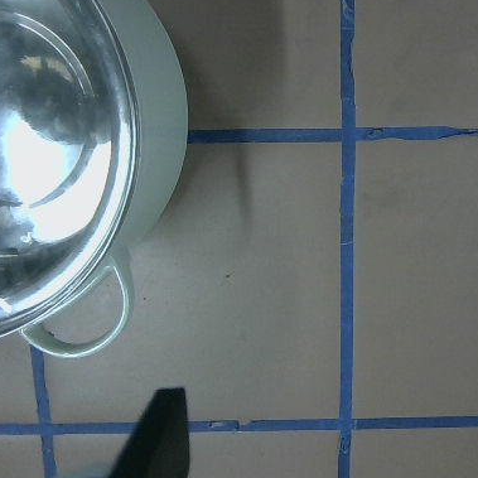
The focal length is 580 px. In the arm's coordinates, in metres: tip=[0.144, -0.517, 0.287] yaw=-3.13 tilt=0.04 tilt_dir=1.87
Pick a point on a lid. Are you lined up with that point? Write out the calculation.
Lid: pixel (22, 81)
Where the gripper would land: (330, 212)
Offset right in the image ≈ -0.201 m
Offset up in the image ≈ 0.099 m
Image right, in the arm's axes = (cos(yaw), sin(yaw)) = (cos(-3.13), sin(-3.13)) = (-1.000, -0.012)
Image up, in the arm's axes = (-sin(yaw), cos(yaw)) = (0.012, -1.000)
Move = offset right × image right + offset up × image up = -0.201 × (-1.000, -0.012) + 0.099 × (0.012, -1.000) = (0.202, -0.097) m
Goal = tip + move = (0.144, -0.517) + (0.202, -0.097) = (0.346, -0.614) m
Distance to move = √(0.202² + (-0.097)²) = 0.224 m
Lined up (within 0.02 m)? 0.224 ≥ 0.02, so no
